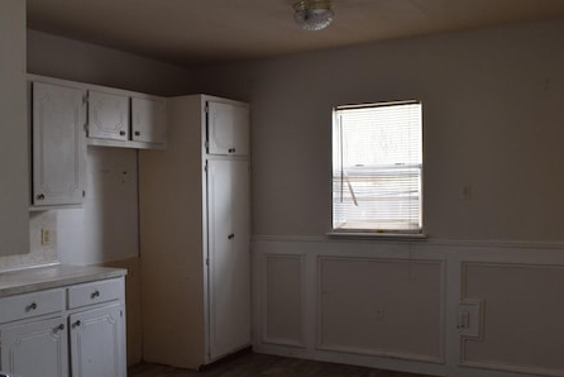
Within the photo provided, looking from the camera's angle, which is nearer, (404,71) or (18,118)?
(18,118)

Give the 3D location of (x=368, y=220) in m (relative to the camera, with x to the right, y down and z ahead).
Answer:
(0.67, 0.25, 4.87)

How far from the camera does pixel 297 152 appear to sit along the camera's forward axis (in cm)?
511

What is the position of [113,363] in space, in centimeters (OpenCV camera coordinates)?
(-105, 109, 378)

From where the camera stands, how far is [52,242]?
4.07 meters

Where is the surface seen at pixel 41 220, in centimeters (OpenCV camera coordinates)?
(-158, 21, 399)

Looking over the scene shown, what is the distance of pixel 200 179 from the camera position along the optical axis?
4.62 m

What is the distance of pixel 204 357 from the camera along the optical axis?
4.65 metres

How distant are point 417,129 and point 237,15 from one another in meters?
1.65

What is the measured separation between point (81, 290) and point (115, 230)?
1.16 m

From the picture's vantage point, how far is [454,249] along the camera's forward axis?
15.0 ft

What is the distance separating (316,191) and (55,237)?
206cm

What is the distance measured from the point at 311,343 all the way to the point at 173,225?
1478 mm

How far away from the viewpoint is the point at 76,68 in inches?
173

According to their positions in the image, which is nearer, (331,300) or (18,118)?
(18,118)

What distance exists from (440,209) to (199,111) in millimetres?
1909

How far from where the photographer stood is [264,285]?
5.23m

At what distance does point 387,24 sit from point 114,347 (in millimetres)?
2759

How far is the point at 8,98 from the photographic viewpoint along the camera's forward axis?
111 cm

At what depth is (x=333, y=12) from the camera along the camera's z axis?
383 centimetres
